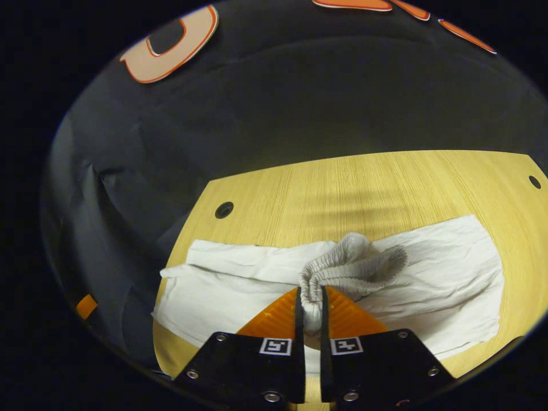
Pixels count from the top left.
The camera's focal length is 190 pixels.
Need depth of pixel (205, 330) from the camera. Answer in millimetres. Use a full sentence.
From the lens, pixel (205, 330) is about 257 millimetres away.
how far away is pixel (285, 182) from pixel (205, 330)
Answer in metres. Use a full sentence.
The distance of pixel (205, 330) from pixel (285, 182) is about 0.440 metres.
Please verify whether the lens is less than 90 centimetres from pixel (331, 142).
yes
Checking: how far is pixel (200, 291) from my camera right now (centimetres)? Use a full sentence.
The z-distance from the camera to pixel (200, 291) is 33.4 centimetres.
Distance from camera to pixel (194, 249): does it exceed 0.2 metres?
yes
